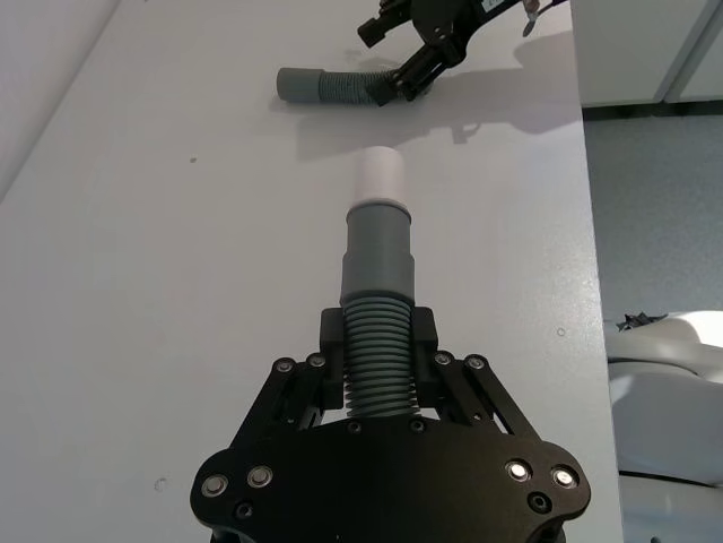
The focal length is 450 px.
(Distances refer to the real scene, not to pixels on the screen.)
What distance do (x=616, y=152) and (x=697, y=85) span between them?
221 mm

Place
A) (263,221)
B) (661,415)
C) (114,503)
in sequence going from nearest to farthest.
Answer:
(114,503), (263,221), (661,415)

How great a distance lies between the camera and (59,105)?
0.385 m

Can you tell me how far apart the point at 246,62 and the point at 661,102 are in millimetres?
1215

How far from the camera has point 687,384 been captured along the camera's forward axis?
39.2 cm

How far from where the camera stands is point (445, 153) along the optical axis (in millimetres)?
360

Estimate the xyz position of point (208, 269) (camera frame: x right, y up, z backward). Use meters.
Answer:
(-0.101, 0.002, -0.294)

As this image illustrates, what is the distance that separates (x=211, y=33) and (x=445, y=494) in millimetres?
497

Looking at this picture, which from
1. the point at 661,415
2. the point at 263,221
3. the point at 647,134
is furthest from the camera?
the point at 647,134

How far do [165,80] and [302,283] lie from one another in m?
0.262

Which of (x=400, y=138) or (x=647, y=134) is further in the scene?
(x=647, y=134)

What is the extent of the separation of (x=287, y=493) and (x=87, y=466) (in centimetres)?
18.6

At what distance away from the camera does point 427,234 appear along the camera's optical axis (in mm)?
315

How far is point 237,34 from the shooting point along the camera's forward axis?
0.456 meters

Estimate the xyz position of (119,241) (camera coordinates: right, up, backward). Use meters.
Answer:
(-0.167, 0.022, -0.305)

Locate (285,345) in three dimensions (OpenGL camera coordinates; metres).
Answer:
(-0.045, -0.043, -0.265)

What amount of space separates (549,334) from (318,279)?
0.150 meters

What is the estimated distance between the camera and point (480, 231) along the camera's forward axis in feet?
1.044

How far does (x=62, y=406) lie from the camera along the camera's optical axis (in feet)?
0.797

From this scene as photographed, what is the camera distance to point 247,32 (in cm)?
45.8

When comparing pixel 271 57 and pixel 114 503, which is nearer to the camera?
pixel 114 503

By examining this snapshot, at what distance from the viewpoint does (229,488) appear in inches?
3.93

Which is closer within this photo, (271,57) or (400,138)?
(400,138)
